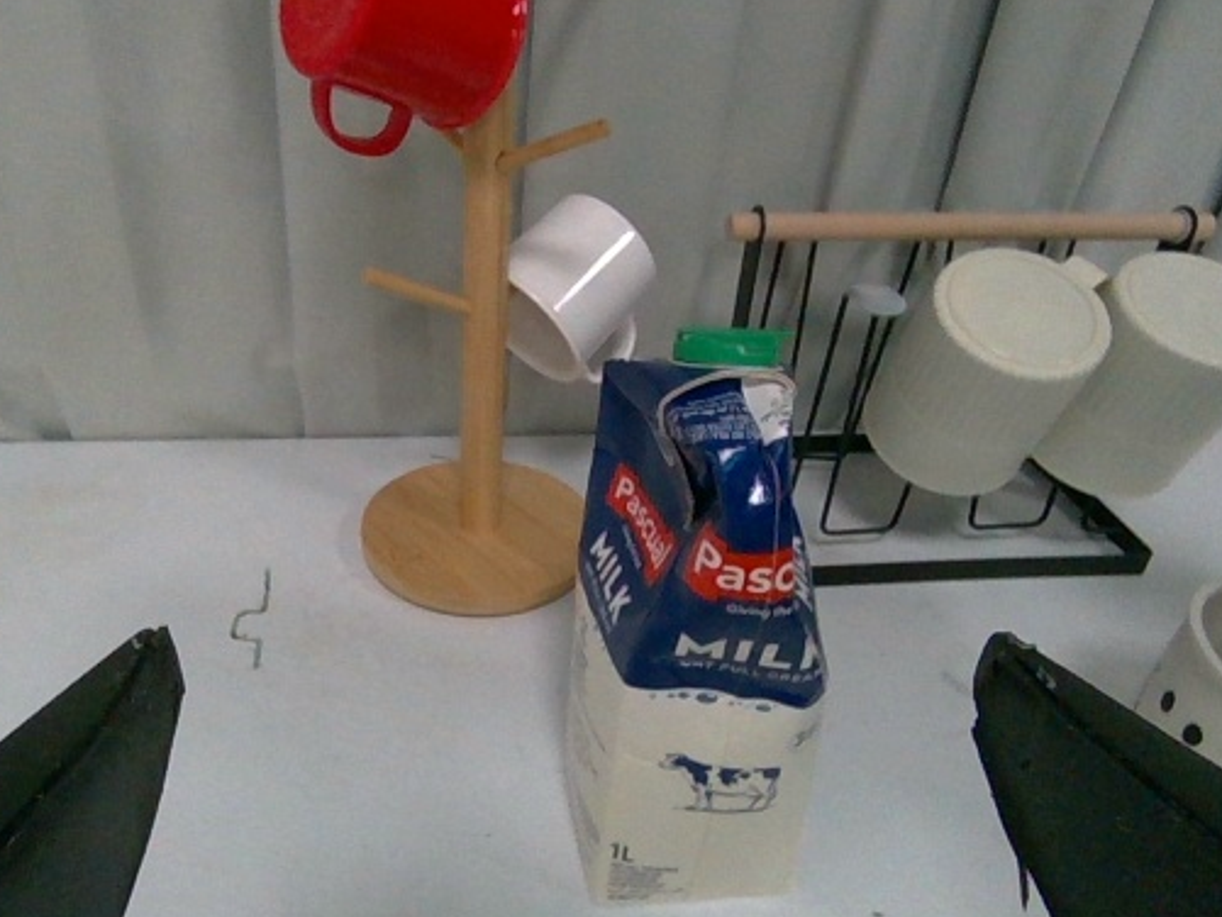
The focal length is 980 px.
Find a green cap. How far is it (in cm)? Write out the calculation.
Location: (723, 347)
Edges: (674, 345), (779, 349)
Size in pixels = √((779 − 674)² + (349 − 345)²) = 105 px
Real size ≈ 3.0 cm
Distance from the camera = focal length × real size / size in pixels = 980 × 3.0 / 105 = 28.0 cm
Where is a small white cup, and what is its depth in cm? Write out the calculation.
Location: (581, 267)
Edges: (551, 379), (599, 200)
Size in pixels = √((599 − 551)² + (379 − 200)²) = 185 px
Real size ≈ 9.0 cm
Distance from the camera = focal length × real size / size in pixels = 980 × 9.0 / 185 = 47.7 cm
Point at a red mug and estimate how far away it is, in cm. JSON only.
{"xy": [403, 6], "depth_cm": 33.3}
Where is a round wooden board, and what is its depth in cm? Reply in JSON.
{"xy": [447, 567], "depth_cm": 48.6}
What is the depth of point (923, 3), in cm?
45.9
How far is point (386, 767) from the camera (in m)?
0.40
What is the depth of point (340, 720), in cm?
41.9
